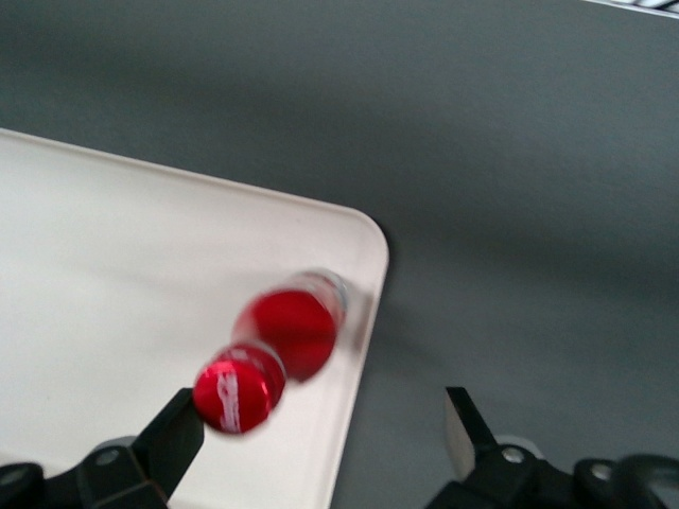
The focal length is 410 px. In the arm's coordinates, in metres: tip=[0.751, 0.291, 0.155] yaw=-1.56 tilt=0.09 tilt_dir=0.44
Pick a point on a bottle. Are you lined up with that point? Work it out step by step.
Bottle: at (288, 333)
Where the gripper would land: (328, 361)
Gap right in the picture ≈ -0.017 m
Gap up in the picture ≈ 0.017 m
Picture right, in the arm's axes = (cos(yaw), sin(yaw)) = (cos(-1.56), sin(-1.56)) = (0.011, -1.000)
Picture up, in the arm's axes = (-sin(yaw), cos(yaw)) = (1.000, 0.011)
Move = gap right × picture right + gap up × picture up = -0.017 × (0.011, -1.000) + 0.017 × (1.000, 0.011) = (0.017, 0.017) m
New position = tip + move = (0.751, 0.291) + (0.017, 0.017) = (0.768, 0.308) m
Length of the move = √(0.017² + 0.017²) = 0.024 m
Lined up (within 0.02 m)? 0.024 ≥ 0.02, so no
